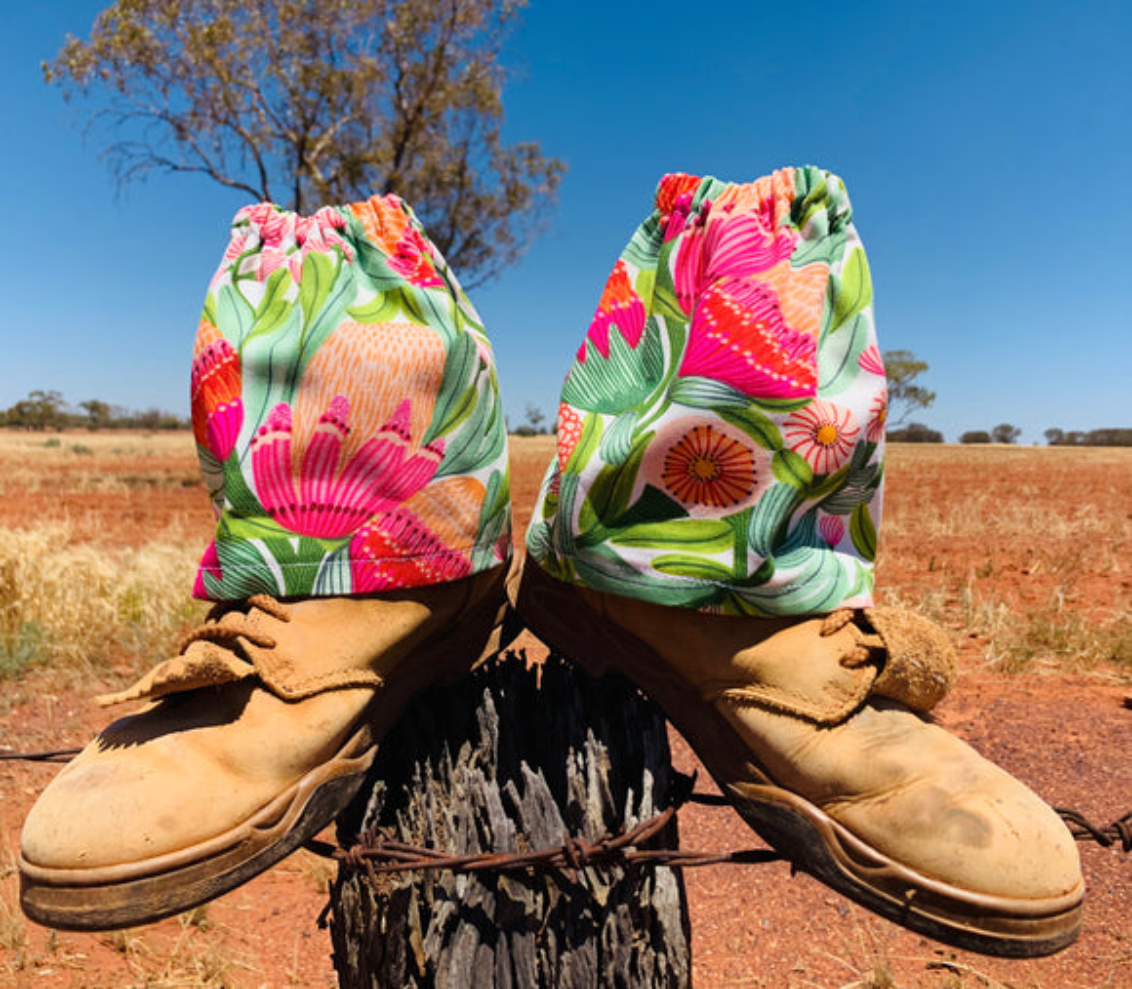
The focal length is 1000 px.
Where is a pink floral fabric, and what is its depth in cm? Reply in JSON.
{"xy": [727, 410], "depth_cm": 42.3}
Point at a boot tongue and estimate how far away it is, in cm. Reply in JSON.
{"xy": [846, 666], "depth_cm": 42.6}
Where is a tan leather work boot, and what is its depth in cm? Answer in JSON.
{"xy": [842, 759], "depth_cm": 41.2}
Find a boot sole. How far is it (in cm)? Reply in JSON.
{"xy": [793, 808], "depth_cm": 42.1}
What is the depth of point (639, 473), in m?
0.437
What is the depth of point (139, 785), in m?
0.400
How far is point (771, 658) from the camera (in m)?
0.431
